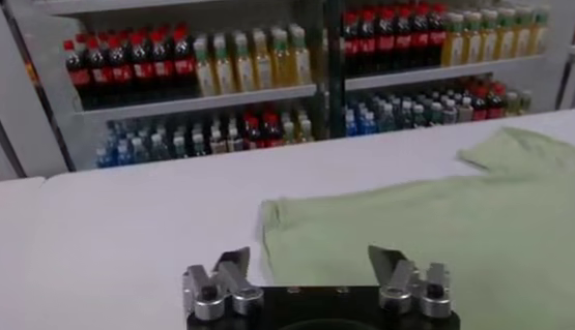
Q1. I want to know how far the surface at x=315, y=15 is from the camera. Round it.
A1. 1.2 metres

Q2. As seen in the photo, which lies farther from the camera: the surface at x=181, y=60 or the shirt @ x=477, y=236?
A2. the surface at x=181, y=60

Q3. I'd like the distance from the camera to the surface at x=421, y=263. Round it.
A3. 0.3 metres

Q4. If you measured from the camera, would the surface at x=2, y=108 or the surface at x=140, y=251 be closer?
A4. the surface at x=140, y=251

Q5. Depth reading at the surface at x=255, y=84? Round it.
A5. 1.3 metres

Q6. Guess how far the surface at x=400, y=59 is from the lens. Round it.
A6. 1.4 metres

